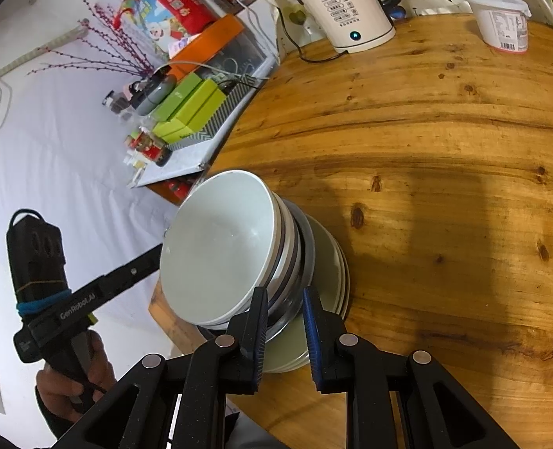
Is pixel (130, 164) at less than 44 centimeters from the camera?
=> No
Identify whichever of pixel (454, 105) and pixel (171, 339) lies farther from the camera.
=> pixel (171, 339)
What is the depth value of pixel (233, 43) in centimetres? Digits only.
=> 58.1
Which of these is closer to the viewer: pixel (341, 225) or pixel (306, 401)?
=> pixel (306, 401)
